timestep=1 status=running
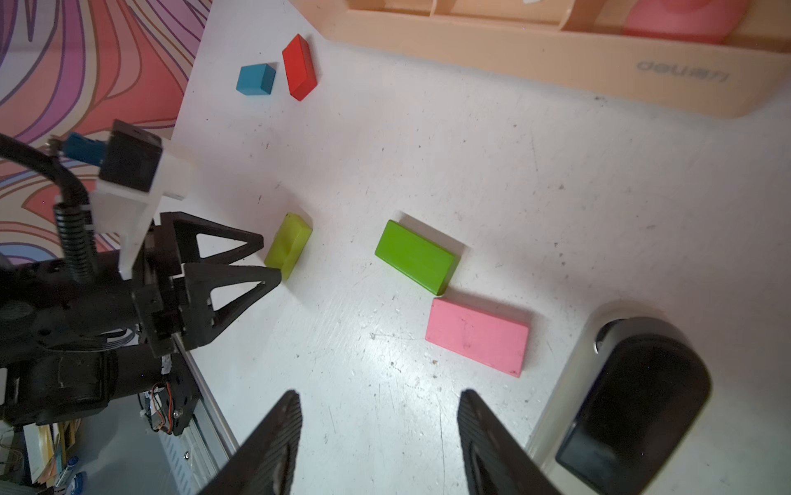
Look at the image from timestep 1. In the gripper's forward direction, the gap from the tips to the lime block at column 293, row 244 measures 18.5 cm.
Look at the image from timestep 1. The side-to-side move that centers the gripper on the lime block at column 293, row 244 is 9.3 cm left.
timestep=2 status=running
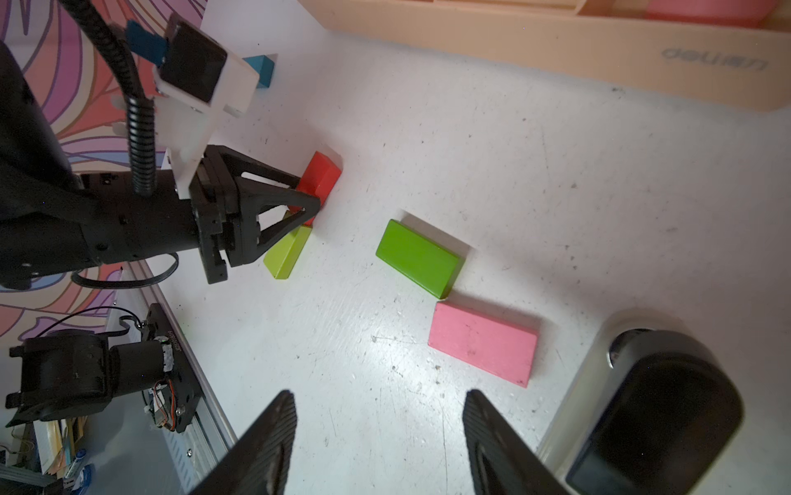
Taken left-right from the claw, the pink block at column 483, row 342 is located 5.9 cm right.
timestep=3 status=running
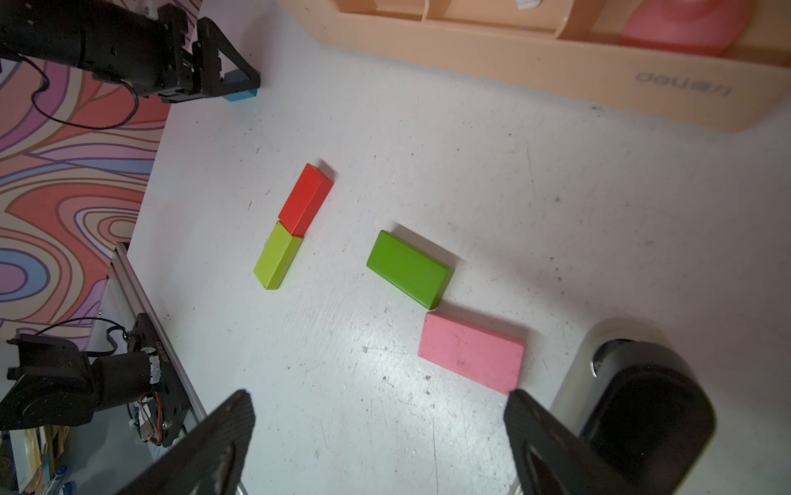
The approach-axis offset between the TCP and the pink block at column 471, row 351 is 6.3 cm.
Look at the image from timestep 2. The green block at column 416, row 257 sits 11.2 cm from the gripper's fingertips.
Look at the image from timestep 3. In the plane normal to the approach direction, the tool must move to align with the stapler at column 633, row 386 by 8.7 cm right and 0.4 cm up.
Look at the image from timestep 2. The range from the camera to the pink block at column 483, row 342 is 16.7 cm.
